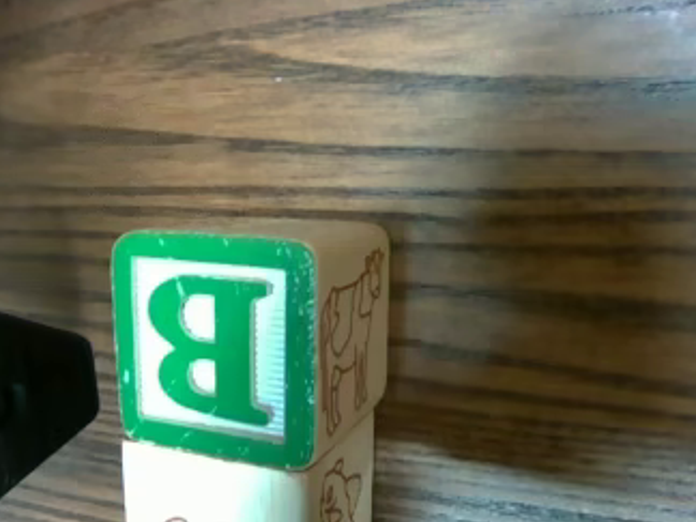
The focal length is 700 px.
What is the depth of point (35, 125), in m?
0.129
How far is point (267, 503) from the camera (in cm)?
9.2
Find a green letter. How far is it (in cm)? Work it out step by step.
Position in the image: (235, 293)
Endpoints: (209, 278), (209, 413)
Apparent span = 413 - 278 = 135 px
Real span ~ 1.8 cm
Distance = focal length * real span / apparent span = 700 * 1.8 / 135 = 9.3 cm
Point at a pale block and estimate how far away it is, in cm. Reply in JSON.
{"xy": [230, 518], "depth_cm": 9.4}
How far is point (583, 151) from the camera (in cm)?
9.8
